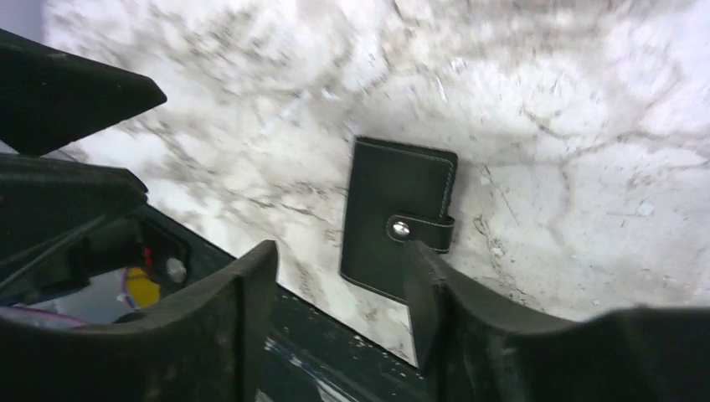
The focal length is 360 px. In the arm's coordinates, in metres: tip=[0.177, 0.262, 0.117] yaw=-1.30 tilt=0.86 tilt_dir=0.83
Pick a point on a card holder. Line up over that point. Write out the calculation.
Card holder: pixel (403, 173)
Spot straight below the gripper: (425, 209)
Error right in the image ≈ -0.016 m
Error up in the image ≈ 0.021 m
Image right, in the arm's axes = (cos(yaw), sin(yaw)) = (cos(-1.30), sin(-1.30)) = (0.267, -0.964)
Image up, in the arm's axes = (-sin(yaw), cos(yaw)) = (0.964, 0.267)
Move = error right × image right + error up × image up = -0.016 × (0.267, -0.964) + 0.021 × (0.964, 0.267) = (0.016, 0.021) m
Target = tip + move = (0.177, 0.262) + (0.016, 0.021) = (0.193, 0.283) m
Length of the move = √(0.016² + 0.021²) = 0.026 m
Lined up before moving (within 0.02 m)? 0.026 ≥ 0.02, so no
